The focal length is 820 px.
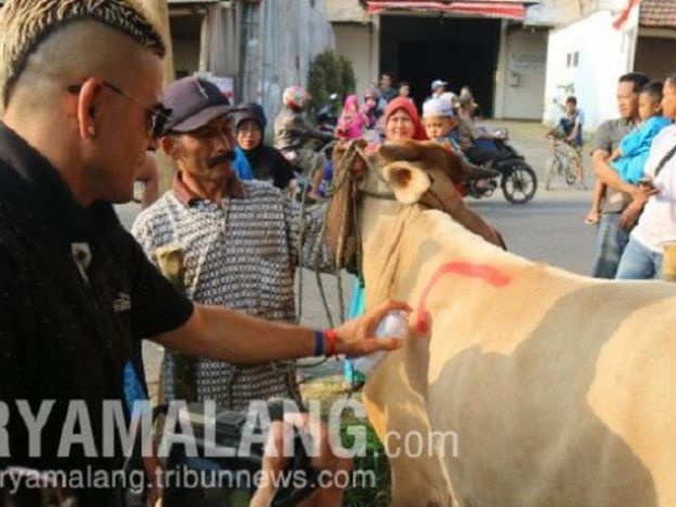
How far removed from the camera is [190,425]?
1611 mm

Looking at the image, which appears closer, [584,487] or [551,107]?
[584,487]

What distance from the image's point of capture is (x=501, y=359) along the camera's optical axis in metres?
2.36

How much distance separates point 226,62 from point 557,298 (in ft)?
39.6

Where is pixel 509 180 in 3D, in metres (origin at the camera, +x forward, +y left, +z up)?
(12.52, -2.63, 1.12)

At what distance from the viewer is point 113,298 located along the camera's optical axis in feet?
5.52

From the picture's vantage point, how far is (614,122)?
6353 mm

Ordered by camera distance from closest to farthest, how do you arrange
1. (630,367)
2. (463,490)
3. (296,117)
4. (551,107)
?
(630,367)
(463,490)
(296,117)
(551,107)

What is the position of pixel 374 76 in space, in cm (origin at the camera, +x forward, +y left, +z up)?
(2787, -124, 600)

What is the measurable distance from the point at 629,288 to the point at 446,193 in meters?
1.11

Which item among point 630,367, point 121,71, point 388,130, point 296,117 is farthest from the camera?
point 296,117

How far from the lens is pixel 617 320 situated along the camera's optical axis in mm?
2127

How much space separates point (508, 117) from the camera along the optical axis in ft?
92.1

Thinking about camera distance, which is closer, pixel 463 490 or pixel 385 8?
pixel 463 490

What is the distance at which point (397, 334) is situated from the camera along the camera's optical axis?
2.50 m

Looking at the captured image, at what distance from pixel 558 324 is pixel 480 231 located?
1055mm

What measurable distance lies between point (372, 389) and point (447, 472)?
1.75 feet

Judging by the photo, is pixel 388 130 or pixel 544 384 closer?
pixel 544 384

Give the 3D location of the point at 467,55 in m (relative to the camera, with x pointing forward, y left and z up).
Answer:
(32.09, -5.06, 7.77)

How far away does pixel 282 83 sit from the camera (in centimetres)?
1687

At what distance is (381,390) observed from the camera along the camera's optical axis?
9.98ft

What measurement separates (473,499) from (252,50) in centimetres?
1258

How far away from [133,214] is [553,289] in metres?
8.41
